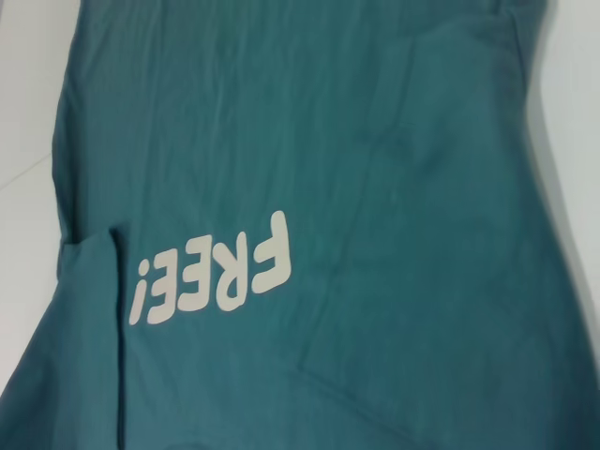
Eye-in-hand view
> So how far away from us is the point at 227,259 in this picture? Give it in centimeters. Answer in a sentence.
Looking through the camera, the point at 227,259 is about 38 centimetres away.
> State how much farther from the camera the point at 141,421 is than the point at 390,110. Give it in centimeters. Answer in a sentence.
The point at 141,421 is more remote from the camera than the point at 390,110 by 9 centimetres.
> distance camera the point at 555,55
Give it in centimeters. Answer in a sentence.
From the viewpoint of this photo, the point at 555,55 is 26 centimetres away.
> How far does the camera sit from the point at 262,139? Give it in centimeters. Answer in a sentence.
In camera coordinates, the point at 262,139 has a depth of 39 centimetres.
> Where along the depth axis is the point at 369,30, counting from the camera? Give it in centimeters. Answer in a sentence.
From the lens, the point at 369,30 is about 34 centimetres away.
